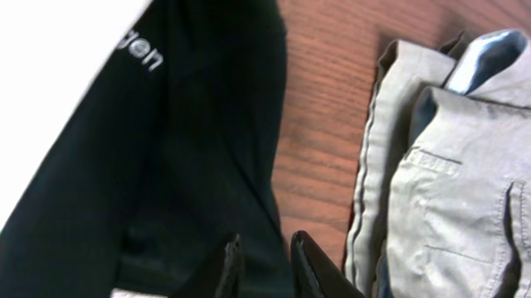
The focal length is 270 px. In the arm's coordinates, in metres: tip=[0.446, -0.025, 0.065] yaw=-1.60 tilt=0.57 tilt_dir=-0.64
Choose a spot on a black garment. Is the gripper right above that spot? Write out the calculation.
Black garment: pixel (150, 185)
Spot straight below the gripper: (230, 210)
Error right in the picture ≈ -0.040 m
Error up in the picture ≈ 0.015 m
Picture right, in the arm's axes = (cos(yaw), sin(yaw)) = (cos(-1.60), sin(-1.60)) = (-0.029, -1.000)
Picture up, in the arm's axes = (-sin(yaw), cos(yaw)) = (1.000, -0.029)
Move = error right × picture right + error up × picture up = -0.040 × (-0.029, -1.000) + 0.015 × (1.000, -0.029) = (0.016, 0.040) m
Target = tip + move = (0.446, -0.025) + (0.016, 0.040) = (0.462, 0.015) m
Distance to move = √(0.016² + 0.040²) = 0.043 m
Lined up (within 0.02 m)? 0.043 ≥ 0.02, so no
